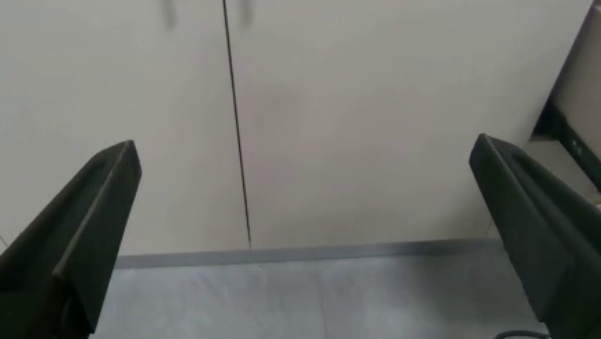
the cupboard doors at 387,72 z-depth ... 538mm
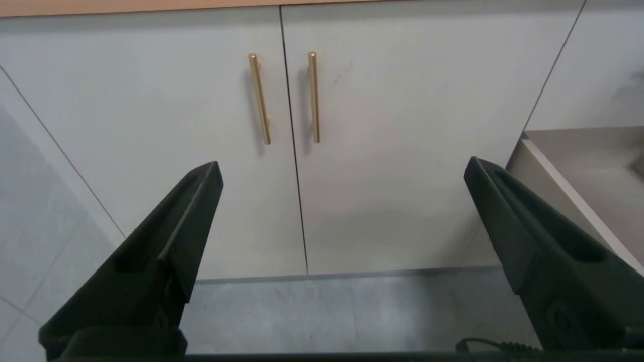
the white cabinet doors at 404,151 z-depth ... 585mm
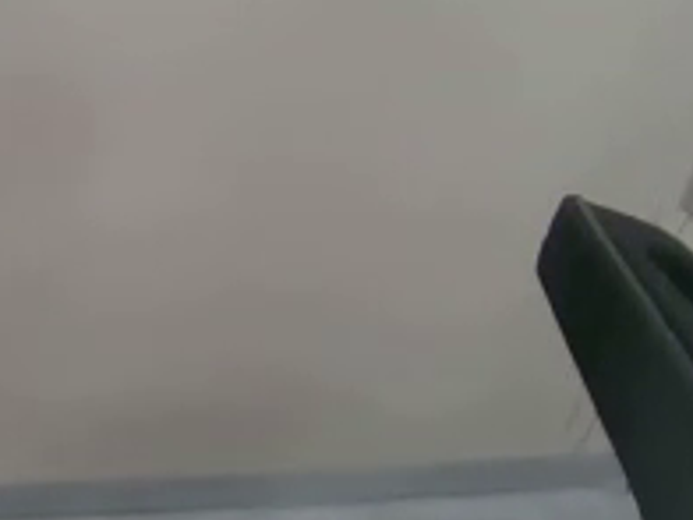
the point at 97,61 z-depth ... 535mm
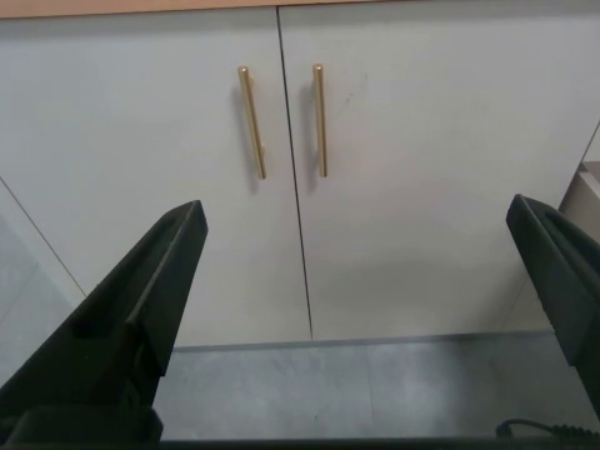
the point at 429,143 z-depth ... 523mm
